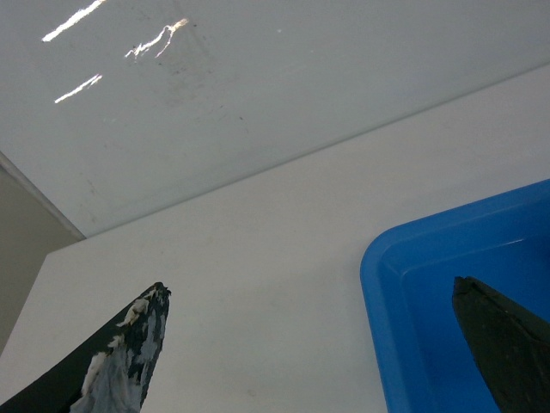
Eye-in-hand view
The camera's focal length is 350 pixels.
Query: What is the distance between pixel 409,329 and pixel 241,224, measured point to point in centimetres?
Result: It comes to 21.0 cm.
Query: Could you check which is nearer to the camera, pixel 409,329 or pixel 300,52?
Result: Pixel 409,329 is nearer.
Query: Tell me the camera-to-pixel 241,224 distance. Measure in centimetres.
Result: Estimated at 38.4 cm.
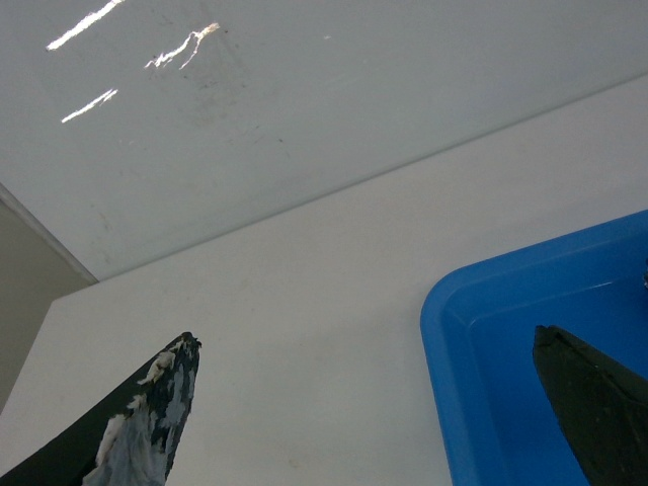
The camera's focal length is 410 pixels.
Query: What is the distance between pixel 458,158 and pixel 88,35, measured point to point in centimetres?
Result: It comes to 33.9 cm.
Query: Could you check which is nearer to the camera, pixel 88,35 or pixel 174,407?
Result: Pixel 174,407 is nearer.
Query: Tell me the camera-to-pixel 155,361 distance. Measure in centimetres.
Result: Estimated at 8.4 cm.
